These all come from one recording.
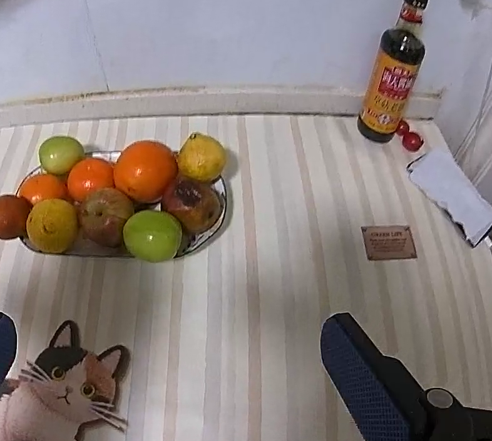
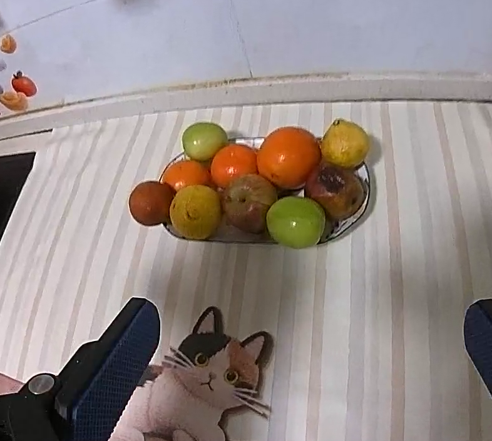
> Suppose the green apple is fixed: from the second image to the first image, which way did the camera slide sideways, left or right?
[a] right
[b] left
a
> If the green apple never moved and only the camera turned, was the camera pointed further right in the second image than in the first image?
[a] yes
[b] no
b
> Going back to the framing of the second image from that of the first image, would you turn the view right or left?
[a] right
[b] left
b
